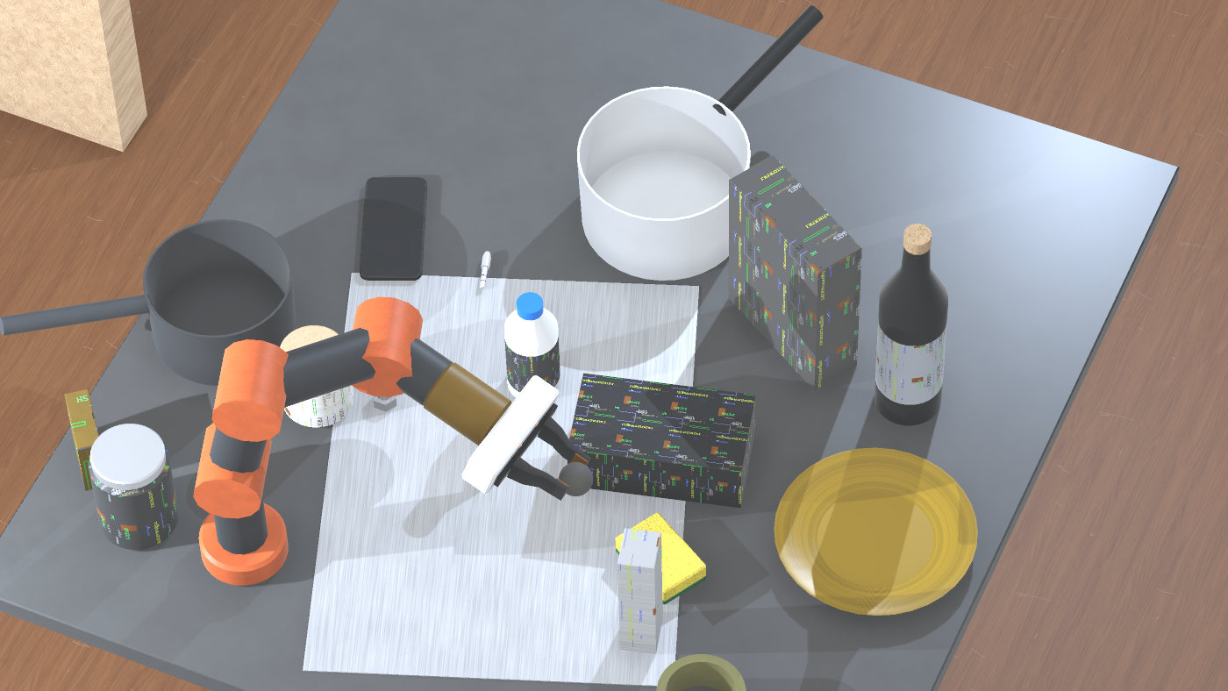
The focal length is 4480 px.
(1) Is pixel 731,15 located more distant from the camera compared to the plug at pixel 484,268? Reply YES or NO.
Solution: YES
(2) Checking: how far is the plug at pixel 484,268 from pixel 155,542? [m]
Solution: 0.5
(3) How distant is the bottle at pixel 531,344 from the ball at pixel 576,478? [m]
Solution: 0.3
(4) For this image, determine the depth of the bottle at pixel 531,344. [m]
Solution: 5.0
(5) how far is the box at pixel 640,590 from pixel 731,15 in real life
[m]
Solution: 1.6
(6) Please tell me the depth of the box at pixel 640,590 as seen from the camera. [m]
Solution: 4.8
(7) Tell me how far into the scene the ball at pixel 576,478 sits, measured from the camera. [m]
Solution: 4.8
